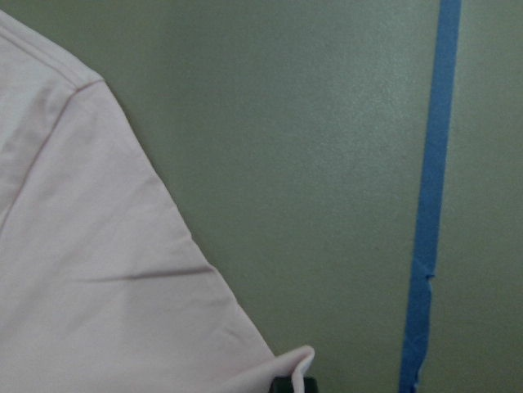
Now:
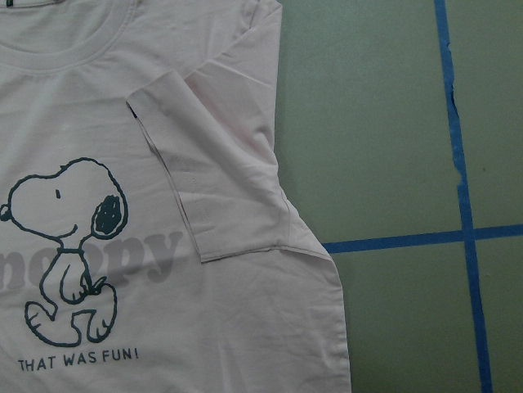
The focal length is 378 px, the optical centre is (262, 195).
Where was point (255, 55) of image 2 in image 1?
[48, 186]
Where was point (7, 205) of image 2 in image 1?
out of view
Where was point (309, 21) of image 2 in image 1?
[169, 150]
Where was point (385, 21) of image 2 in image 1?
[312, 190]
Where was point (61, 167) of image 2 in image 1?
out of view
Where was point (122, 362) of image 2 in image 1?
out of view
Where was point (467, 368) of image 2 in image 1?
out of view
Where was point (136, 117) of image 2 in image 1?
out of view
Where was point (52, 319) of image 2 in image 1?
out of view
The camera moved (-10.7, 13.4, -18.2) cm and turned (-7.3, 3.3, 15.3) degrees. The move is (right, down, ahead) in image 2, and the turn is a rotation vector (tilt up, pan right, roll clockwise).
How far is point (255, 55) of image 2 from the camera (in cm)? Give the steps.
In image 1: (48, 186)
Lens distortion: small
Corrected for the turn = (48, 186) rotated by (7.3, -3.3, -15.3) degrees = (17, 199)
Parallax in x = 17 - 255 = -238 px
Pixels from centre = 17 - 262 = -245 px
Depth = (focal length × move right - pixels from centre × move ahead) / parallax = (378 × (-10.7) - (-245) × (-18.2)) / (-238) = (-4044.6 - 4459) / (-238) = -8503.6 / (-238) = 35.7 cm
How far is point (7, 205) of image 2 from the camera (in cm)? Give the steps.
In image 1: out of view, so can't triangulate
Depth ≈ 35.5 cm
